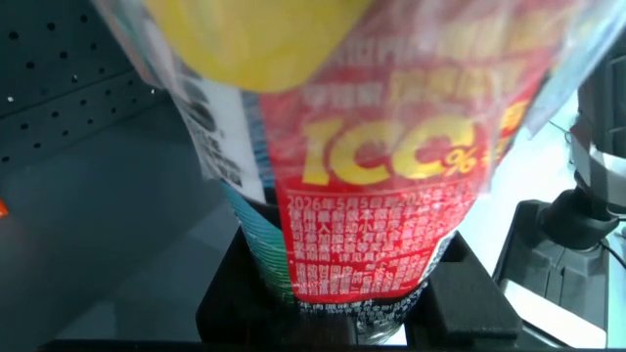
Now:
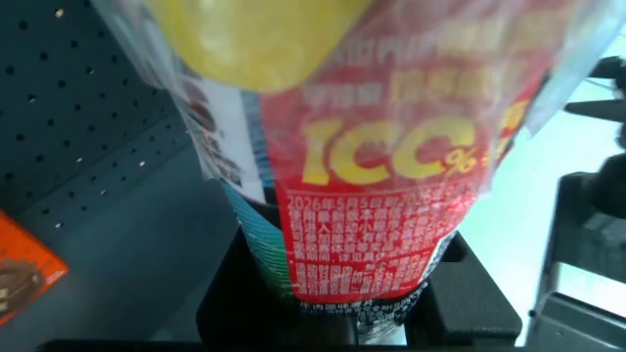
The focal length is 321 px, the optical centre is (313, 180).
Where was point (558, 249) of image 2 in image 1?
[506, 268]
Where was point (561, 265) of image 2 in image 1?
[508, 282]
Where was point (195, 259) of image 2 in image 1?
[159, 224]
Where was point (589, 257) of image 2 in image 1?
[533, 278]
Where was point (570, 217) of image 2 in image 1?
[523, 239]
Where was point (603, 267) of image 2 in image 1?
[543, 288]
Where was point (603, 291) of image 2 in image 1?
[541, 310]
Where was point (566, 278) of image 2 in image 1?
[512, 294]
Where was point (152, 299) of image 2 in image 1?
[105, 259]
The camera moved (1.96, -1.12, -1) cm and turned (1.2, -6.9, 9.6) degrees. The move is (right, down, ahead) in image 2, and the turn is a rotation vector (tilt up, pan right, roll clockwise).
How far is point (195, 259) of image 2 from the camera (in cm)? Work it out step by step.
In image 1: (159, 224)
Lens distortion: small
Corrected for the turn = (159, 224) rotated by (-1.2, 6.9, -9.6) degrees = (213, 250)
Disparity in x = 213 - 195 = 18 px
Pixels from centre = 213 - 313 = -100 px
Depth = (focal length * move right - pixels from centre * move ahead) / disparity = (321 * 1.96 - (-100) * (-1)) / 18 = (629.16 - 100) / 18 = 529.16 / 18 = 29.4 cm
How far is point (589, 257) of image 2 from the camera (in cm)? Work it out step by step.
In image 1: (533, 278)
Lens distortion: small
Corrected for the turn = (533, 278) rotated by (-1.2, 6.9, -9.6) degrees = (613, 250)
Disparity in x = 613 - 589 = 24 px
Pixels from centre = 613 - 313 = 300 px
Depth = (focal length * move right - pixels from centre * move ahead) / disparity = (321 * 1.96 - 300 * (-1)) / 24 = (629.16 - (-300)) / 24 = 929.16 / 24 = 38.7 cm
